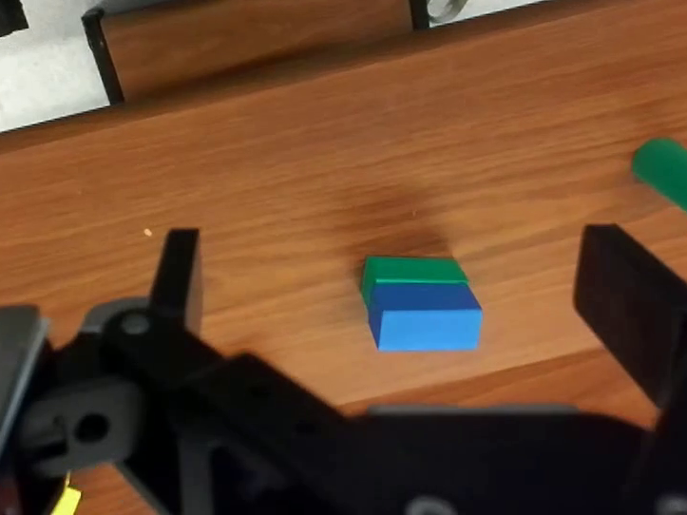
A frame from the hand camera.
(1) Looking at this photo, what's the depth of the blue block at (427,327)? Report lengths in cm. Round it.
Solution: 42 centimetres.
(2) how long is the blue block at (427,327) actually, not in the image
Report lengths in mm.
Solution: 67 millimetres.
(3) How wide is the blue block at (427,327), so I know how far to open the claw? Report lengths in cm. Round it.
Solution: 4 centimetres.
